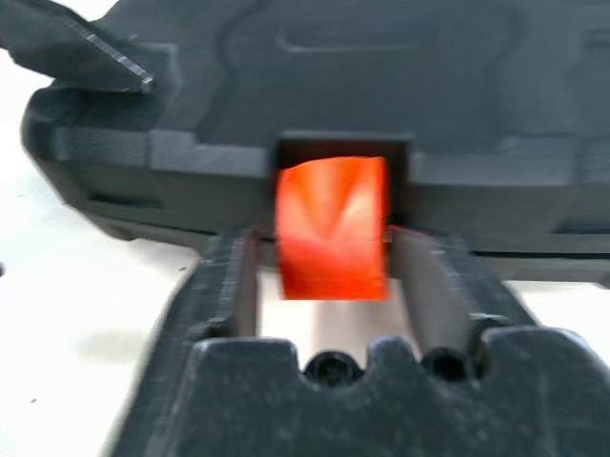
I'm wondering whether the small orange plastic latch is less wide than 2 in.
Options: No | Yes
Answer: Yes
